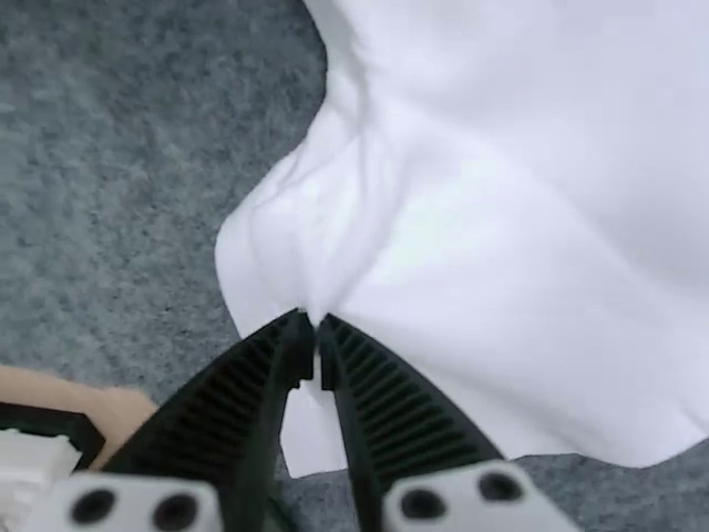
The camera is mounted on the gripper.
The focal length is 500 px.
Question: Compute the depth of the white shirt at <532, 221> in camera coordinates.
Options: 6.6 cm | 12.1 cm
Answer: 12.1 cm

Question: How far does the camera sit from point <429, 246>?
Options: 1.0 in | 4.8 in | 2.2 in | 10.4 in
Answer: 4.8 in

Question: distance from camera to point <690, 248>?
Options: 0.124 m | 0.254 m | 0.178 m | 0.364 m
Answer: 0.124 m

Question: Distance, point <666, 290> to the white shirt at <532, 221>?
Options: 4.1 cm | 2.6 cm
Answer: 4.1 cm

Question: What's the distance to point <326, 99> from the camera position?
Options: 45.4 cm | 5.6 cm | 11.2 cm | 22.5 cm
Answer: 11.2 cm

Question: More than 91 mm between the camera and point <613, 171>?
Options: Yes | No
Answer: Yes

